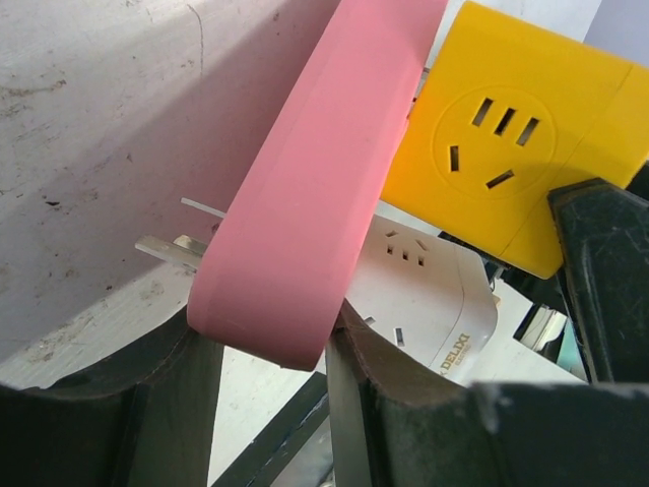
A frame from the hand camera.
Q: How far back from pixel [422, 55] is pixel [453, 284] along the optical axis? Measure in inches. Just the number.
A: 1.9
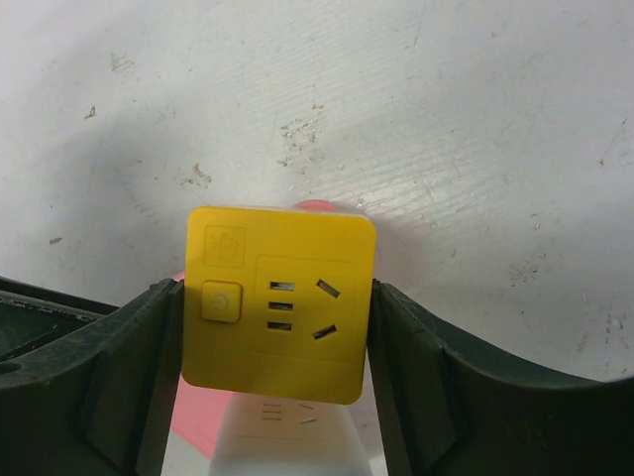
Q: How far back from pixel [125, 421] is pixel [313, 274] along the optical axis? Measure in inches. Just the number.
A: 1.6
